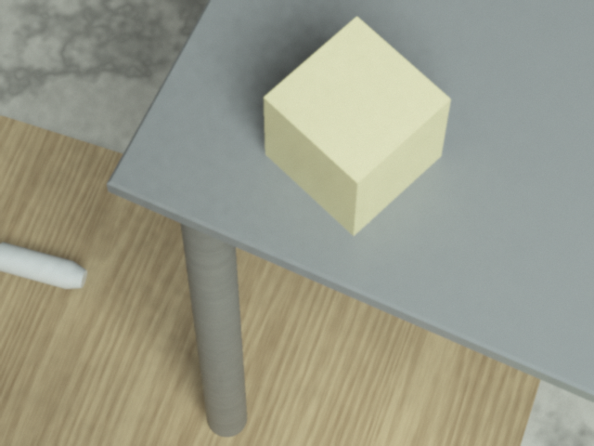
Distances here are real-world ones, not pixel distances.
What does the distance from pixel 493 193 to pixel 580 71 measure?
2.09 inches

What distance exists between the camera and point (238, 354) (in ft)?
2.48

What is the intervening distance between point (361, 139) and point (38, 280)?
34.1 cm

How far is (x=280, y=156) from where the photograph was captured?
1.940 ft

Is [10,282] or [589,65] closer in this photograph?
[589,65]

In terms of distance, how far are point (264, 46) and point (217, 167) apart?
0.05 metres

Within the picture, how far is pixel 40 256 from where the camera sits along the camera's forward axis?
86.7 centimetres

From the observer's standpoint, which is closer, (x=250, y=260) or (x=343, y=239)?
(x=343, y=239)

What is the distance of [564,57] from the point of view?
0.62 metres

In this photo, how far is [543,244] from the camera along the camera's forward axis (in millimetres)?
590

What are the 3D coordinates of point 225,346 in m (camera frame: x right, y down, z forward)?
(-0.028, 0.048, 0.737)

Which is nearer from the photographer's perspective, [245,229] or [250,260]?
[245,229]

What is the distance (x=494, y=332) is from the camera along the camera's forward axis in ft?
1.90

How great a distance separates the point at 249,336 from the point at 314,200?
10.92 inches

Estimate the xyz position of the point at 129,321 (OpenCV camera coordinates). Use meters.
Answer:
(-0.077, 0.045, 0.868)

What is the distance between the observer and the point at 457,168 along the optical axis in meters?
0.60

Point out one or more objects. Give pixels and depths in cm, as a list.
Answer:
- block (355, 124): 56.2 cm

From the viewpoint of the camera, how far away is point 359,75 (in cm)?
56.8
